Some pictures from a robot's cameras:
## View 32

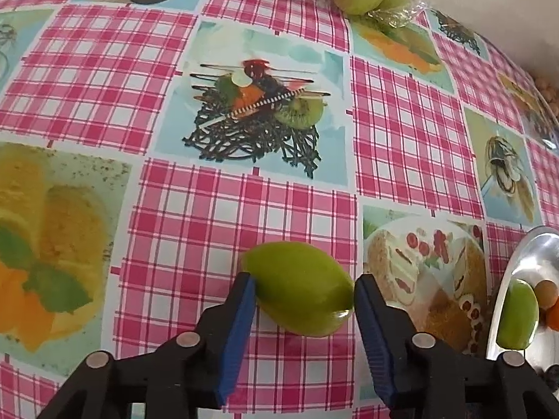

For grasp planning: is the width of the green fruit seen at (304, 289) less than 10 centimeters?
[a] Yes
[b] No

[a]

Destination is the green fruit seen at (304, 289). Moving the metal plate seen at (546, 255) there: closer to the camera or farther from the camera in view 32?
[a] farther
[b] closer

[b]

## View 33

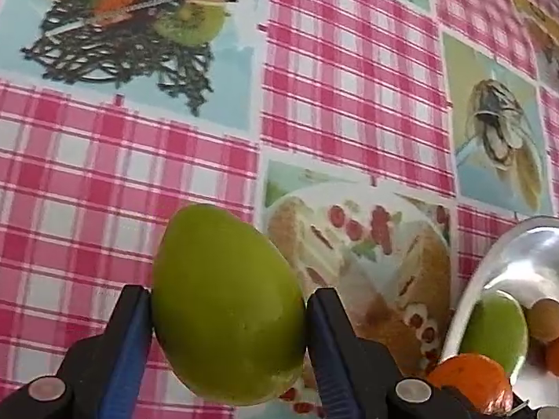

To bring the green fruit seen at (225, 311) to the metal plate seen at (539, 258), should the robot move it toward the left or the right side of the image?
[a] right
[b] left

[a]

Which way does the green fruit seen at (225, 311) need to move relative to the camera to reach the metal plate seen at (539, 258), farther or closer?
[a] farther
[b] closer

[a]

